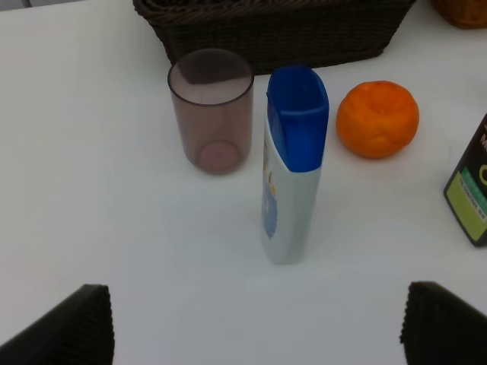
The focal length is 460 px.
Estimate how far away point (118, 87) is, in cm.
50.7
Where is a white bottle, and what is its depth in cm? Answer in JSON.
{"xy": [293, 163], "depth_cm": 27.1}
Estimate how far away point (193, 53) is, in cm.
38.5
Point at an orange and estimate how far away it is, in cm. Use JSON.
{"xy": [378, 119], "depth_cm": 41.0}
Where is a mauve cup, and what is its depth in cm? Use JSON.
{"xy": [211, 109], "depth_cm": 35.6}
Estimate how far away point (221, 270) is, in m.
0.382
